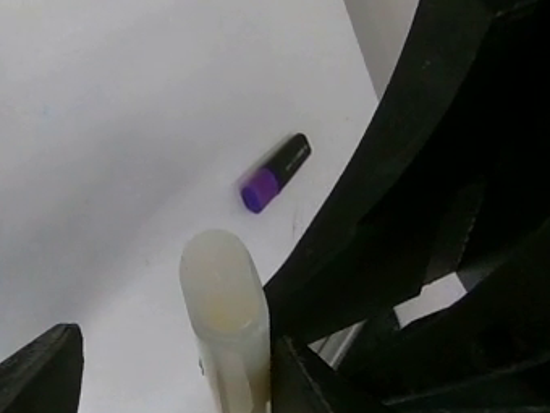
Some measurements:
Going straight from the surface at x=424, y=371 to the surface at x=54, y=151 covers 30.9 cm.
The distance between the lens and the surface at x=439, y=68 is 12.5 cm.
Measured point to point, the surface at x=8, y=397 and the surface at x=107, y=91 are 35.6 cm apart.
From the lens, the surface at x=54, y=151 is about 38.2 cm away.
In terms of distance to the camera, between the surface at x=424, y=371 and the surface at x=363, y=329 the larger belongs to the surface at x=363, y=329.
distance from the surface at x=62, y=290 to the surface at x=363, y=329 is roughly 34.7 cm
